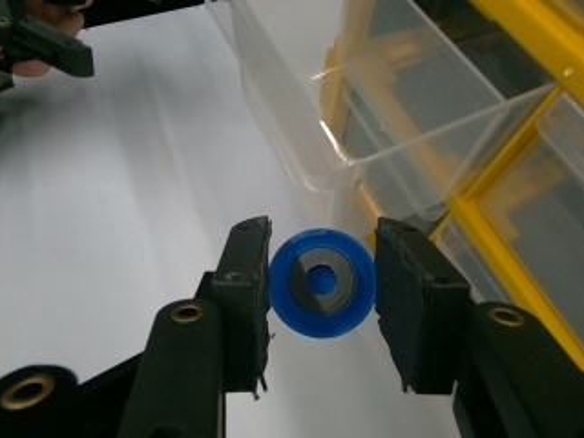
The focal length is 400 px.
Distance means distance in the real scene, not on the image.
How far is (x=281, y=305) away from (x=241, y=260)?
1.5 cm

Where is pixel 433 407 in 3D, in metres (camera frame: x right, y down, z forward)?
(0.100, 0.133, 0.281)

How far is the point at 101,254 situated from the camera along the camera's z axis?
1.034ft

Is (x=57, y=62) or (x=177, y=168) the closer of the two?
(x=57, y=62)

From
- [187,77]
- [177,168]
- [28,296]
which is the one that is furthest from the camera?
[187,77]

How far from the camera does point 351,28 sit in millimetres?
223

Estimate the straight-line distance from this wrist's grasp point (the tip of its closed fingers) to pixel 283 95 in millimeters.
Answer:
59

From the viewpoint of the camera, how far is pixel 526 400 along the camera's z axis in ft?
0.163

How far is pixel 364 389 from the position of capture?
0.283m

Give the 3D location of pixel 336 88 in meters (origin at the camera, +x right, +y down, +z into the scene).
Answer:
(0.032, -0.093, 0.282)

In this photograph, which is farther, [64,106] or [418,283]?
[64,106]

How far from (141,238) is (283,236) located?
0.117 m

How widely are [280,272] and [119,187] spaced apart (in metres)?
0.298

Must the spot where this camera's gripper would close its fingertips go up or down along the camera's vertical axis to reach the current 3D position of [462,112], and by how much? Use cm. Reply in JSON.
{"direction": "up", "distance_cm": 5.3}

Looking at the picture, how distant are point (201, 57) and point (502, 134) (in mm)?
345

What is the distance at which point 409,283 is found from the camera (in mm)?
78

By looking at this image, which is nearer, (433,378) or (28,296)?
(433,378)

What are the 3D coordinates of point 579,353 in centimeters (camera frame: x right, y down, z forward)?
(13.3, 6.2, 18.5)

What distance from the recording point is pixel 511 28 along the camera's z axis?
15.2 cm

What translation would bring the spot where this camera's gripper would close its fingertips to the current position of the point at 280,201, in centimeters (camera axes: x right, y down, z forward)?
(-1.7, -2.2, 23.6)

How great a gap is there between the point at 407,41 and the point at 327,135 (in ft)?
0.304

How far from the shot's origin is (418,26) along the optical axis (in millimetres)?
175

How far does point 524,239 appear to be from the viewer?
194mm

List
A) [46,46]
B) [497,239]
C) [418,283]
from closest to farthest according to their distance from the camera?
[418,283] < [497,239] < [46,46]

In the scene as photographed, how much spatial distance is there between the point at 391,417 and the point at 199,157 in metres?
0.262

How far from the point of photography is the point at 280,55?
0.463ft

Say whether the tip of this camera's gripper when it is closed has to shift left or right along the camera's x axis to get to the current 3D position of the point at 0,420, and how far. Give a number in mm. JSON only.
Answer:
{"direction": "left", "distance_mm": 42}
